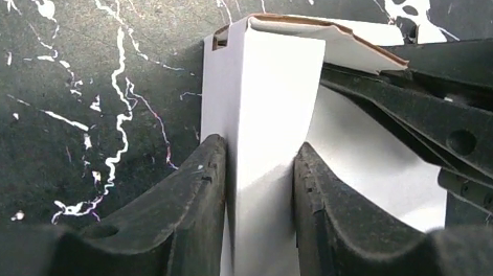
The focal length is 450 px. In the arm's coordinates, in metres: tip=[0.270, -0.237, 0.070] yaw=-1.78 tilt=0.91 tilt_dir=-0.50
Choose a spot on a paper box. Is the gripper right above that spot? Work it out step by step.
Paper box: pixel (262, 85)
Where the gripper would land: (259, 149)
Error right in the picture ≈ -0.008 m
Error up in the picture ≈ 0.021 m
Picture right, in the arm's axes = (cos(yaw), sin(yaw)) = (cos(-1.78), sin(-1.78)) = (-0.208, -0.978)
Picture up, in the arm's axes = (-sin(yaw), cos(yaw)) = (0.978, -0.208)
Move = error right × picture right + error up × picture up = -0.008 × (-0.208, -0.978) + 0.021 × (0.978, -0.208) = (0.022, 0.003) m
New position = tip + move = (0.270, -0.237) + (0.022, 0.003) = (0.292, -0.234) m
Distance to move = √(0.022² + 0.003²) = 0.022 m
Lined up (within 0.02 m)? 0.022 ≥ 0.02, so no
